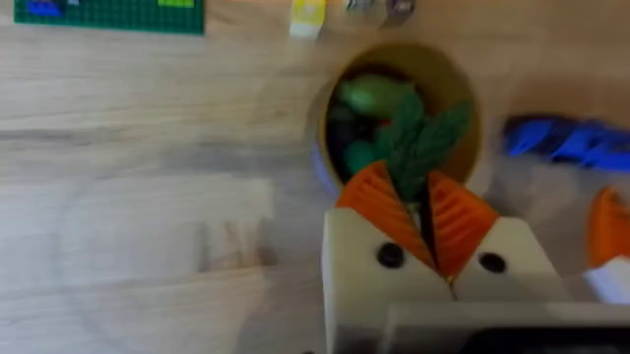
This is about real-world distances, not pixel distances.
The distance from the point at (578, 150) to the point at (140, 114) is 18.4 in.
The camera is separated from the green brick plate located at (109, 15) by 14.0 in.
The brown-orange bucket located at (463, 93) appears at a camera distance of 12.2 in.
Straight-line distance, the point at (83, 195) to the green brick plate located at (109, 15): 7.1 in.
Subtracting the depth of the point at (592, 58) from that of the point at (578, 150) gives -2.4 in.
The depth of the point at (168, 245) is 13.5 in.
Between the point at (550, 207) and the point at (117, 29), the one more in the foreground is the point at (117, 29).
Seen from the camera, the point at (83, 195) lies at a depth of 13.2 in.
